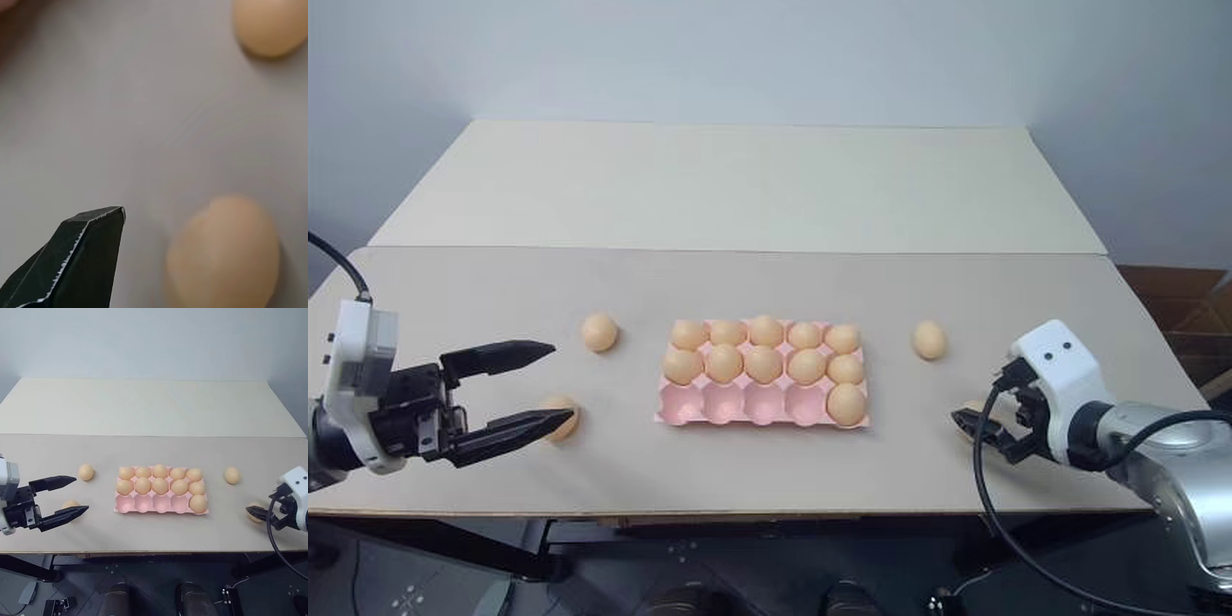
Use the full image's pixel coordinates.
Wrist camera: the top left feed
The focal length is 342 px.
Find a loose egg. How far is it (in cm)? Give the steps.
Location: (223, 265)
Opposite edges: (181, 229), (265, 307)
Span in pixels = sqrt((265 - 181)**2 + (307 - 229)**2) = 115 px
Physical span ~ 3.7 cm
Distance = focal length * physical span / span in pixels = 342 * 3.7 / 115 = 11.0 cm
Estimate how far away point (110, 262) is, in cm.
8.6
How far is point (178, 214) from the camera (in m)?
0.121
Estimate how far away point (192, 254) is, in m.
0.104
